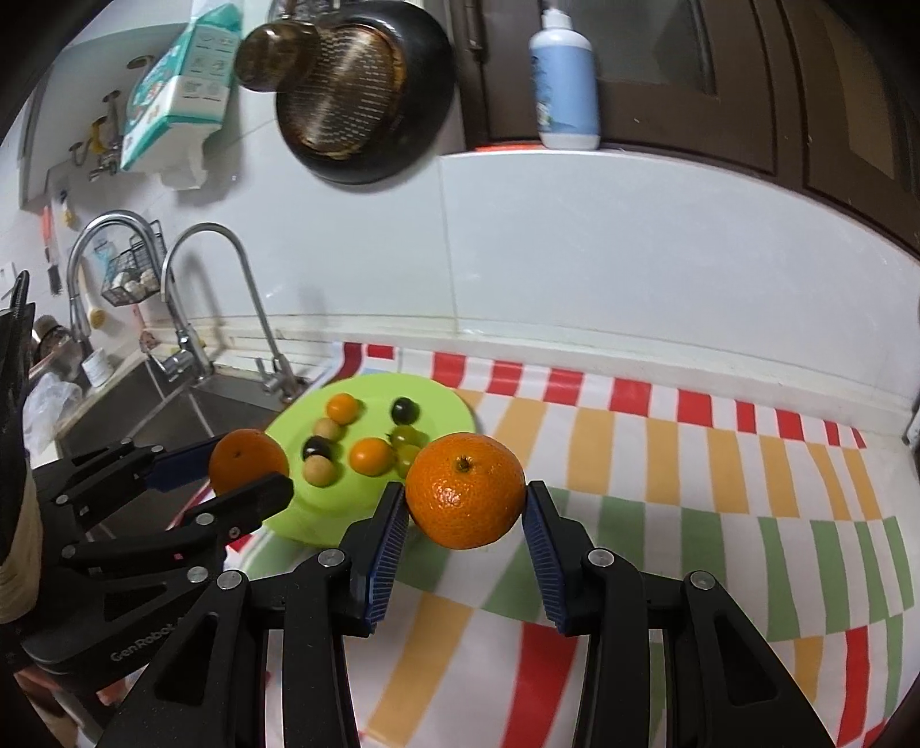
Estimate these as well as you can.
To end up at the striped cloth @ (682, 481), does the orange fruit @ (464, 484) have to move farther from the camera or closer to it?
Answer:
farther
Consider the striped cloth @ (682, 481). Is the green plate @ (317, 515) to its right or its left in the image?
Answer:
left
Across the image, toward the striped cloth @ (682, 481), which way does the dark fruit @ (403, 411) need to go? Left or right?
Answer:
right
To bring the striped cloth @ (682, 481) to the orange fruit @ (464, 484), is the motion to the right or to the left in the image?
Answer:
left
